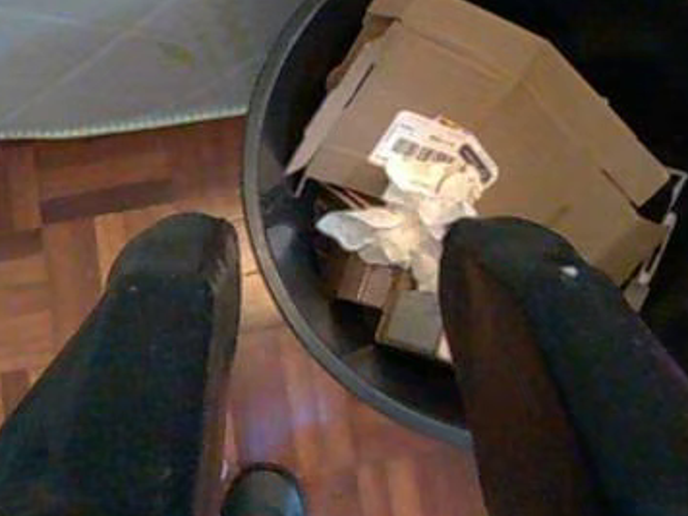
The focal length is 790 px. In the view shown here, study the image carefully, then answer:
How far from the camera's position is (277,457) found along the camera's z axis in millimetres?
681

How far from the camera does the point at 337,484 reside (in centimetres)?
67.8

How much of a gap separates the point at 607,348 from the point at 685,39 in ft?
1.431

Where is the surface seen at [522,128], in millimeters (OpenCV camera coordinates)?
(116, -85, 509)

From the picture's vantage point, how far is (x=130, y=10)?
0.462 m

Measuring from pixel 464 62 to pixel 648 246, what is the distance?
0.519 feet

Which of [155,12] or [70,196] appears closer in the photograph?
[155,12]

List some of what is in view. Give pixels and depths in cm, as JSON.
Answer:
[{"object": "printed label", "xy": [418, 143], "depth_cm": 53.8}]

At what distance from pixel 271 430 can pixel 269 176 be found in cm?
32.1

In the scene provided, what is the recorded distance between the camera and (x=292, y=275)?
1.420ft

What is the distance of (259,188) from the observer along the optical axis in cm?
39.5

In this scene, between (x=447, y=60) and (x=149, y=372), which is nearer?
(x=149, y=372)

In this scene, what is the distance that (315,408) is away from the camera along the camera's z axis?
2.238 ft

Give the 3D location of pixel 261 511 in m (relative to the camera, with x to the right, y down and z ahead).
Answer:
(-0.066, 0.200, 0.642)

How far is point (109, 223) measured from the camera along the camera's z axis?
69.6 centimetres

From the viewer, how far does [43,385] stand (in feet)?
0.212

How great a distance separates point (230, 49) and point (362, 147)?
0.119 m

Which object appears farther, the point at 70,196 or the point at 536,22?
the point at 70,196
